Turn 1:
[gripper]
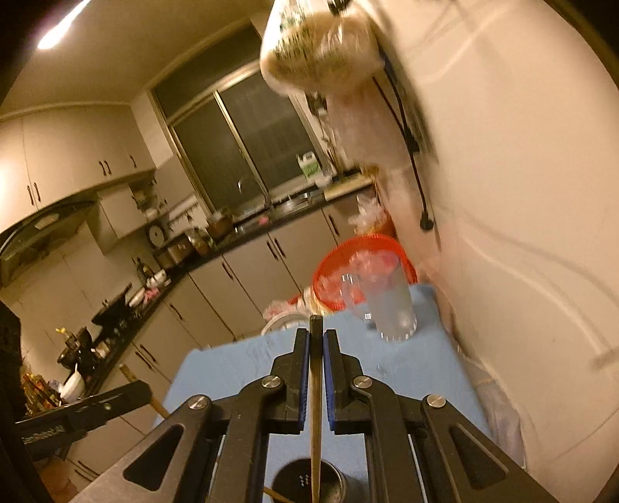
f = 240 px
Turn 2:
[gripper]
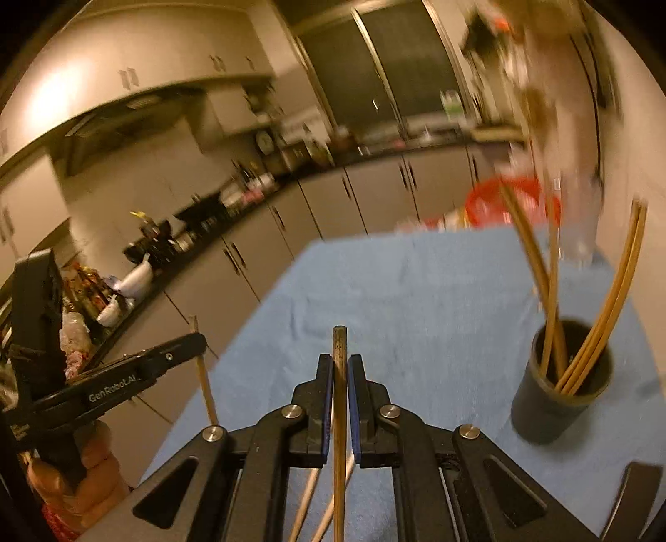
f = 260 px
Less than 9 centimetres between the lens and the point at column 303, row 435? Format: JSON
{"result": true}

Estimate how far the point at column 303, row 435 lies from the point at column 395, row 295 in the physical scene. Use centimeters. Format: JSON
{"result_cm": 35.6}

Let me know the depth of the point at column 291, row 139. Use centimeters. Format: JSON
{"result_cm": 191.8}

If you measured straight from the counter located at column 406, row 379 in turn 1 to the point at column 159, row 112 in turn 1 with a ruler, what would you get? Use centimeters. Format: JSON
{"result_cm": 259.1}

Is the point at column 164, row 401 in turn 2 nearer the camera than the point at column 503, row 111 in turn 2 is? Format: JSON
{"result": true}

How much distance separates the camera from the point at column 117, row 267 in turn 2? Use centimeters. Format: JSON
{"result_cm": 102.6}

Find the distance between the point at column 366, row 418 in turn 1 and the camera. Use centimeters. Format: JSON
{"result_cm": 6.9}

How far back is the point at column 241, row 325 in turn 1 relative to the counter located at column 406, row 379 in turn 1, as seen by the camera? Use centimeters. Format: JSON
{"result_cm": 152.8}

